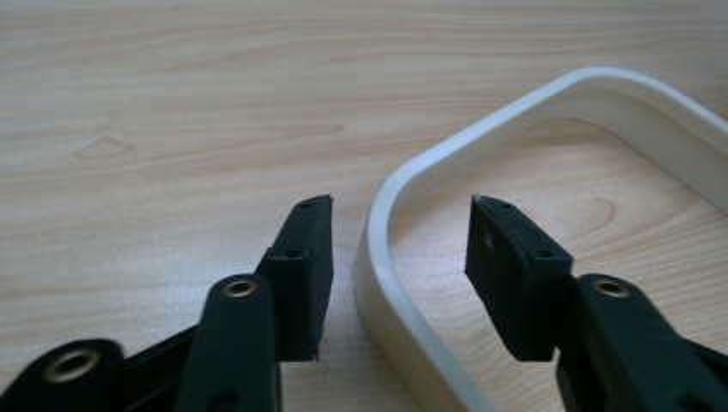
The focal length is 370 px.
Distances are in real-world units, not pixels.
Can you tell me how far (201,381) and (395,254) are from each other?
0.10m

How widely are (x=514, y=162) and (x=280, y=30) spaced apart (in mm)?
149

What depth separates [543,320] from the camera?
0.246ft

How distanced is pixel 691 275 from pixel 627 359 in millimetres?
145

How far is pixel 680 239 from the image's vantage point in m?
0.17

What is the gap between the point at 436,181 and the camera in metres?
0.16

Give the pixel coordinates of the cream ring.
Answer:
(404,284)

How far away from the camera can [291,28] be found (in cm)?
21.5

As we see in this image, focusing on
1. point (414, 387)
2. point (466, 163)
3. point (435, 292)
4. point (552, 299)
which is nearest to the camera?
point (552, 299)

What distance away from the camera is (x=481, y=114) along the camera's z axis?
0.20m

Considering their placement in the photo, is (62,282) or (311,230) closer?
(311,230)

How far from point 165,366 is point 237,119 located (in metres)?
0.13

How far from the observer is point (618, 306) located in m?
0.06

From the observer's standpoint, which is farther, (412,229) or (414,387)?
(412,229)

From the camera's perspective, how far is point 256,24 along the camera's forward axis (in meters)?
0.21

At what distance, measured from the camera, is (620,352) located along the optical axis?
53mm

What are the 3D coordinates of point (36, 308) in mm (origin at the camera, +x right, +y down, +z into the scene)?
(-107, 33, 120)

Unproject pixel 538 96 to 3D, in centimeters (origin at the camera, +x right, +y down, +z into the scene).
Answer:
(7.4, -4.7, 15.8)
